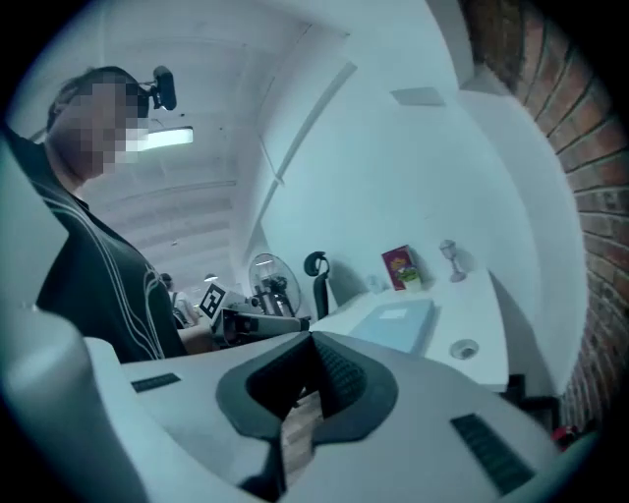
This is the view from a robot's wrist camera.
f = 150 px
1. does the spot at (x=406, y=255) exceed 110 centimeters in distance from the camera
No.
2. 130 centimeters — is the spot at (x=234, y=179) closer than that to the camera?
No.
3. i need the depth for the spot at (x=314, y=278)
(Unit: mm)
1461 millimeters.
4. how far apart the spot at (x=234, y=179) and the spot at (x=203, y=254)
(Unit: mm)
3312 millimeters.
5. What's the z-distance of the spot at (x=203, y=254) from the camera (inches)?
177.2 inches.
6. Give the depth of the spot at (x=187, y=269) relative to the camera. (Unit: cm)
423.4 centimeters.
